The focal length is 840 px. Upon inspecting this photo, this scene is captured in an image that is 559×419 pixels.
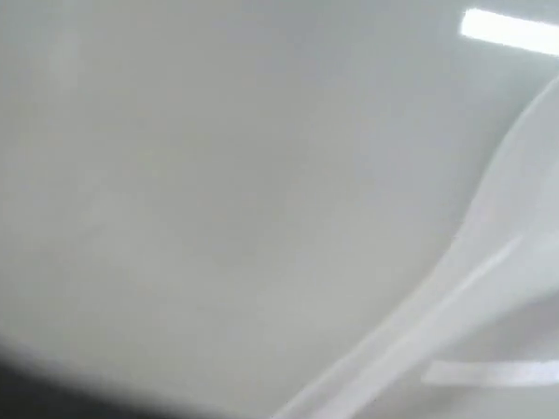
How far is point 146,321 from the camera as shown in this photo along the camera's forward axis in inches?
9.43

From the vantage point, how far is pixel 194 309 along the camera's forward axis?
23.7 cm

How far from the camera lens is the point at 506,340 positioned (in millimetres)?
220

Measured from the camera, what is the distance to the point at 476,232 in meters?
0.223

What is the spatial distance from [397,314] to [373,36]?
75 millimetres

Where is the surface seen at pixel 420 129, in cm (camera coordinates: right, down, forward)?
(3.8, -2.1, 22.8)

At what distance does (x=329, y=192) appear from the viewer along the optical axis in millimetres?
232

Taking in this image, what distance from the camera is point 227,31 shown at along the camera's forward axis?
0.240 m

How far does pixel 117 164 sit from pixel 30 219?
0.030 metres

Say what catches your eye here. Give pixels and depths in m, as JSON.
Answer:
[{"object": "spoon", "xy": [496, 250], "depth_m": 0.222}]

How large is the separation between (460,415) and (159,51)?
5.14 inches

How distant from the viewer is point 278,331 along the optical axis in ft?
0.762

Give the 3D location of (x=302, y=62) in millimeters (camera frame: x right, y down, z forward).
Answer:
(6, -40, 235)

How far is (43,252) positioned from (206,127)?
60 mm

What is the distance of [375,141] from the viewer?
0.754 feet
